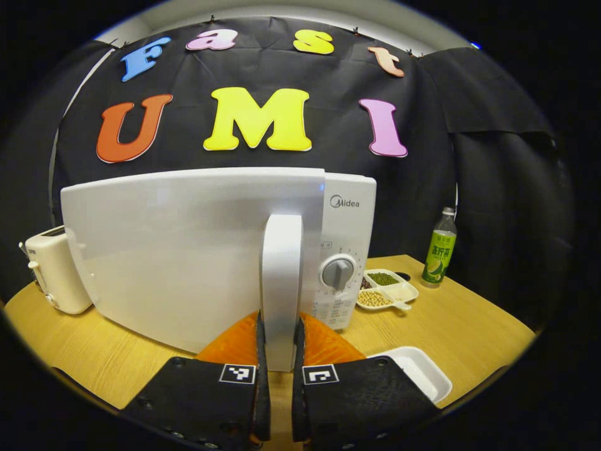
In the comparison between the point at (193, 213) and the point at (180, 91), the closer to the camera is the point at (193, 213).
In this image, the depth of the point at (190, 93) is roughly 0.470 m.
The real-world distance between the point at (194, 133) and the point at (222, 221) is approximately 0.589 m.
